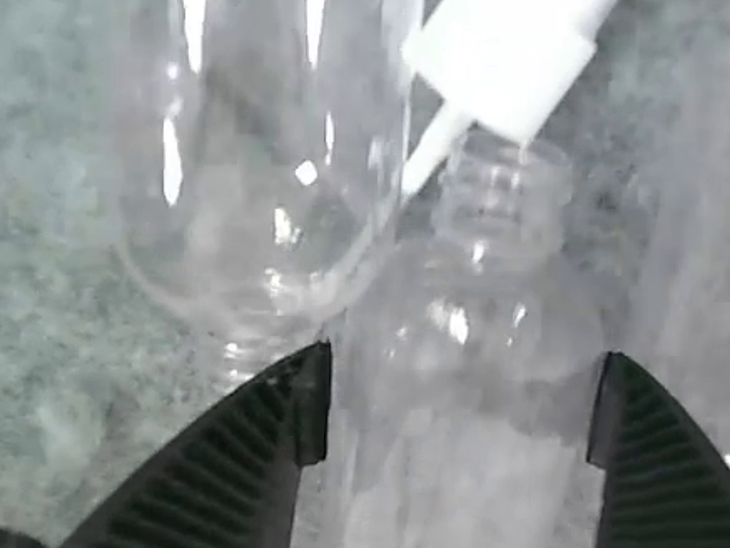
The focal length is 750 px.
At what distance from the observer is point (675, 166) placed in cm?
13.1

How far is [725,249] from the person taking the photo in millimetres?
138

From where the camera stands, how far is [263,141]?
0.442 feet

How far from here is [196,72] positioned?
0.427ft

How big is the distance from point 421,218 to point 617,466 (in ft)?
0.187

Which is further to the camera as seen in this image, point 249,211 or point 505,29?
point 249,211

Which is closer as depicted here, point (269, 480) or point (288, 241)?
point (269, 480)

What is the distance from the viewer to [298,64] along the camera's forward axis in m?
0.128

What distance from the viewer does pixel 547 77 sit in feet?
0.375

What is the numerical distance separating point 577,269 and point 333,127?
54mm

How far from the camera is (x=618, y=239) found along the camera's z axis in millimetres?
139

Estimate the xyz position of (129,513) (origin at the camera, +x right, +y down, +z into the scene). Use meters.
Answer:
(-0.028, 0.029, 0.094)

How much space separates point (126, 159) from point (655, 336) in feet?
0.350

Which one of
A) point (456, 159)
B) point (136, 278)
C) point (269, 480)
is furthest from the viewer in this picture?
point (136, 278)

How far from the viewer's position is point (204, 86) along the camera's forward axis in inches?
5.16

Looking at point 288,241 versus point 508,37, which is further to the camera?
point 288,241

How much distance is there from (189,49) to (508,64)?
5.4 centimetres

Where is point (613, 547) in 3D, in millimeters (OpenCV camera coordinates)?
(29, 32, 89)

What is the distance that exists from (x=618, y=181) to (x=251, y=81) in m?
0.068

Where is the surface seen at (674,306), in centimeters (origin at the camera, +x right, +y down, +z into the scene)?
(6.0, 0.6, 14.4)

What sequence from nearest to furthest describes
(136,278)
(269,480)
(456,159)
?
1. (269,480)
2. (456,159)
3. (136,278)

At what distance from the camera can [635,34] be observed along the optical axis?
12.2 cm
